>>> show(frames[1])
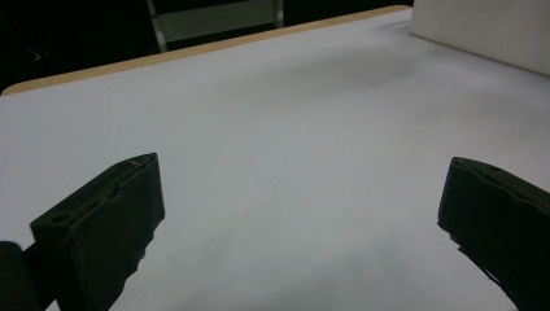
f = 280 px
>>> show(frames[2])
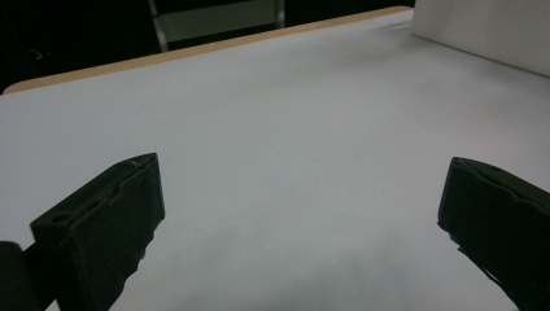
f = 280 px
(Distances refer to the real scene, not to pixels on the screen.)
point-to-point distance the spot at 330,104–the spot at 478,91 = 16.8 cm
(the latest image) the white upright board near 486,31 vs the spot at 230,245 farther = the white upright board near 486,31
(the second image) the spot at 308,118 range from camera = 27.6 cm
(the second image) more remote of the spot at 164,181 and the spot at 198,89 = the spot at 198,89
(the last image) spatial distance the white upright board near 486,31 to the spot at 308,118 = 28.1 cm
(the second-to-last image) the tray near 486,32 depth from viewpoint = 35.8 cm
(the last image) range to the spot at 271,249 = 17.0 cm
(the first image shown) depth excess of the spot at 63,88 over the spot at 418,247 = 17.6 cm
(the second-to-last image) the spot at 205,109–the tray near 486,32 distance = 36.6 cm
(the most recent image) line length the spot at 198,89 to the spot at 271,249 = 22.6 cm
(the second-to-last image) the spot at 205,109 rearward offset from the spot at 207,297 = 14.7 cm
